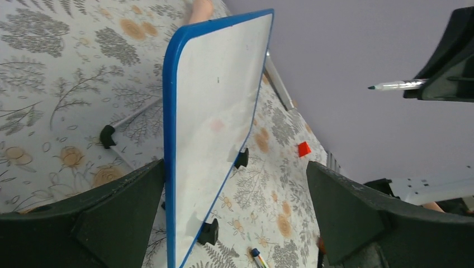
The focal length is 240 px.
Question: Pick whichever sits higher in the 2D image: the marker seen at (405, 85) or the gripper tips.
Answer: In the 2D image, the marker seen at (405, 85) appears higher than the gripper tips.

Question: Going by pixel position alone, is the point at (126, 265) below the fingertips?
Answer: Yes.

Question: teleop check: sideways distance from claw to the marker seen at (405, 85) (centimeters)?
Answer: Measured sideways from the fingers, the position of the marker seen at (405, 85) is 17.6 cm right.

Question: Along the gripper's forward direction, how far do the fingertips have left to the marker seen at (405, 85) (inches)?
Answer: The approach-axis offset between the TCP and the marker seen at (405, 85) is 4.7 in.

